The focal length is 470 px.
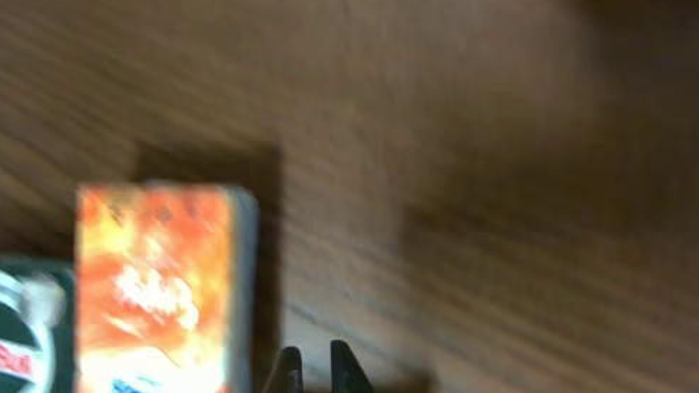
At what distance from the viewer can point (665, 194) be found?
0.479 ft

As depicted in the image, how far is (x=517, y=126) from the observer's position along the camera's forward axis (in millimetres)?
152

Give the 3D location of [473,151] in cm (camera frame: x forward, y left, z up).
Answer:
(15.2, -3.9, 1.4)

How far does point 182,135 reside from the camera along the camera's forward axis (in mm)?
162

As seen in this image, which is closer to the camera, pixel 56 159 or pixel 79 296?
pixel 79 296

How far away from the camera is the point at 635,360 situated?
14.3cm

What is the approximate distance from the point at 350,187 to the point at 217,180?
4.7 cm

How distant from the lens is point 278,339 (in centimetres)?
15.3

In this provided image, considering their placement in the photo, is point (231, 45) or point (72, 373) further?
point (231, 45)

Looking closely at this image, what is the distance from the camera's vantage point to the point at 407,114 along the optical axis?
0.155 meters

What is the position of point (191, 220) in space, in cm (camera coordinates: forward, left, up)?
(12.9, 4.5, -0.7)

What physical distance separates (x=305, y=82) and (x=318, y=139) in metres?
0.020

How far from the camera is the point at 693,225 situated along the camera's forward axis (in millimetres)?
145

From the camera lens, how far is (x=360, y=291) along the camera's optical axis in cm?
15.2

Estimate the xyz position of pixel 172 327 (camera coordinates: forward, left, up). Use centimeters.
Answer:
(12.7, 5.1, -3.8)

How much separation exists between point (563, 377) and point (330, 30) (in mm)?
133

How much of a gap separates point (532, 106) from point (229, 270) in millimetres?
105

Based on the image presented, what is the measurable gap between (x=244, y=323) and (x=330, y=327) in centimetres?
2.9

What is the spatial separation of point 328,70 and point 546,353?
4.45 inches

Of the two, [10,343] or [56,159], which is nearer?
[10,343]

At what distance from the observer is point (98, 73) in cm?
16.8
